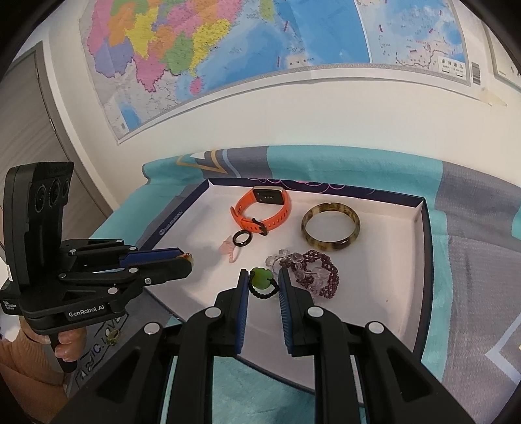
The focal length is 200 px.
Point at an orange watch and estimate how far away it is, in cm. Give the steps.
Pixel: (266, 195)
Edge pixels: (240, 227), (286, 190)
Span in pixels = sqrt((286 - 240)**2 + (227 - 190)**2) = 59 px
Real span ~ 6.7 cm
Depth = focal length * real span / span in pixels = 200 * 6.7 / 59 = 22.7 cm
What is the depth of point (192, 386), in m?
0.04
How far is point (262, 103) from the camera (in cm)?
25.4
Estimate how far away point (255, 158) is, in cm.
30.4
